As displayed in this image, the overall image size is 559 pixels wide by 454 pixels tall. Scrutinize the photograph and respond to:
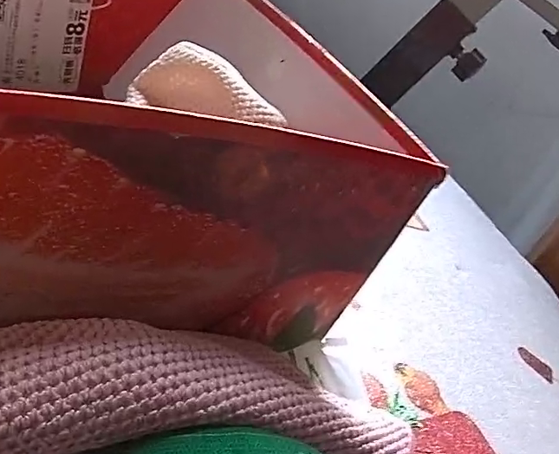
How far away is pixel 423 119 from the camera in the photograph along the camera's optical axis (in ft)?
3.975

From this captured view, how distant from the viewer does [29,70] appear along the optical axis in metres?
0.372

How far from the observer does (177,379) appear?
0.172 m

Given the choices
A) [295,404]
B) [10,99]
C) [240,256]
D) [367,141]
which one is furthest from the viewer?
[367,141]

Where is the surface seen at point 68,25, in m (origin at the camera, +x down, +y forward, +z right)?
(-0.127, 0.368, -0.123)

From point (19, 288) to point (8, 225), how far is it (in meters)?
0.027

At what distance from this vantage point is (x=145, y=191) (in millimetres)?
189

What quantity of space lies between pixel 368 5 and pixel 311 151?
1034mm

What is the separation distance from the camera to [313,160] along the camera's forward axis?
0.709ft

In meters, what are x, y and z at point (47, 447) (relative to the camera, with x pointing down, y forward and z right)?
(0.054, 0.147, -0.057)

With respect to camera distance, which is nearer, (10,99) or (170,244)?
(10,99)

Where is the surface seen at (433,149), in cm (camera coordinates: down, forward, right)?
(-15.5, 122.3, 29.7)

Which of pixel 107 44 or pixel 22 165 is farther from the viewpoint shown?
pixel 107 44

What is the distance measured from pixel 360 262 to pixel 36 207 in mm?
146

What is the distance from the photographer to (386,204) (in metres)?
0.254

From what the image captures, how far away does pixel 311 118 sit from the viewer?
12.13 inches

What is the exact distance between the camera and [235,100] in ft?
0.970

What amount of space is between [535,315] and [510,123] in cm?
70.1

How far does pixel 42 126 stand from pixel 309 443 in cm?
12.5

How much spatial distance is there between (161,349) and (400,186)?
0.118 metres

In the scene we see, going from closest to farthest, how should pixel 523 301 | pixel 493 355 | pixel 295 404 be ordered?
pixel 295 404 → pixel 493 355 → pixel 523 301

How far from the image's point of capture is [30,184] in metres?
0.166

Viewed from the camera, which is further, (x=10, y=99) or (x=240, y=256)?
(x=240, y=256)
